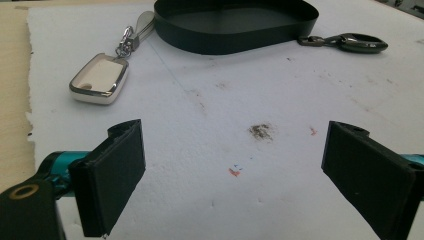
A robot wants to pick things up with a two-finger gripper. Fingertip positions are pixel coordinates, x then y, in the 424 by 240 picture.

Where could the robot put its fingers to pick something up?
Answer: [[68, 80], [137, 85]]

